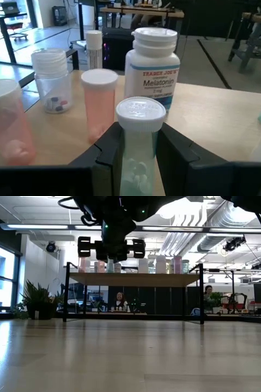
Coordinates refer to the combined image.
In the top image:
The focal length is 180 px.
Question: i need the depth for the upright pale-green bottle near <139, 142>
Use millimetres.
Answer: 96 mm

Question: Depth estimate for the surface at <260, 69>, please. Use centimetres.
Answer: 312.2 cm

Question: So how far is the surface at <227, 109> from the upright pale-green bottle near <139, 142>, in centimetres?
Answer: 16.2 cm

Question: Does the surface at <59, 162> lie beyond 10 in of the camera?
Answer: Nope

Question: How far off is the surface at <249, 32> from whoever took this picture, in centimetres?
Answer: 331.0 cm

